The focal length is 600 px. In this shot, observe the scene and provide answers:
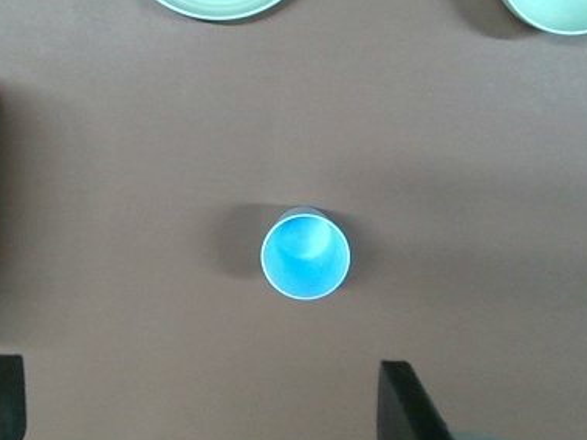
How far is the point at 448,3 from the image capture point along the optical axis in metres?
0.57

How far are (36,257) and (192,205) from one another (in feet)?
0.57

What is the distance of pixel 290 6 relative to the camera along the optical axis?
1.837 feet

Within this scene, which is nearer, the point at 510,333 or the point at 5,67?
the point at 5,67

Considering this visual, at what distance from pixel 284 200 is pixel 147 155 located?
5.64 inches

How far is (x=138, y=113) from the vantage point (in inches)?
22.66

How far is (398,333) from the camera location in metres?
0.64

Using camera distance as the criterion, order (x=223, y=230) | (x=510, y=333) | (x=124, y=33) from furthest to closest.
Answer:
1. (x=510, y=333)
2. (x=223, y=230)
3. (x=124, y=33)

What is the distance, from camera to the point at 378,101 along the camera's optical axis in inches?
23.06

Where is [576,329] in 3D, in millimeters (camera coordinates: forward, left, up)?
(650, -288, -110)

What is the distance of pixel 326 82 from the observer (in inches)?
22.78

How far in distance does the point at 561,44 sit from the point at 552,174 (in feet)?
0.41

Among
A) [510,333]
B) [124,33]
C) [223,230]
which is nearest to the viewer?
[124,33]

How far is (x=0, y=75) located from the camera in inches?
22.01

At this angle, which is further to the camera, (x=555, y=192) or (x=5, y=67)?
(x=555, y=192)

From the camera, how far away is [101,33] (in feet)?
1.82

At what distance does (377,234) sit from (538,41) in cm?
24.1

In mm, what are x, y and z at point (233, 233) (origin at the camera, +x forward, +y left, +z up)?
(609, 62, -13)

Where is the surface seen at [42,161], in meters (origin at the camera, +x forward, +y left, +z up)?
(0.581, 0.252, 0.058)

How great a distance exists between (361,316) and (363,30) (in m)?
0.29

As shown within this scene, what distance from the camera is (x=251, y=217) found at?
606 millimetres

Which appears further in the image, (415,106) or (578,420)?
(578,420)

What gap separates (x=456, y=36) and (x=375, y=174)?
152mm
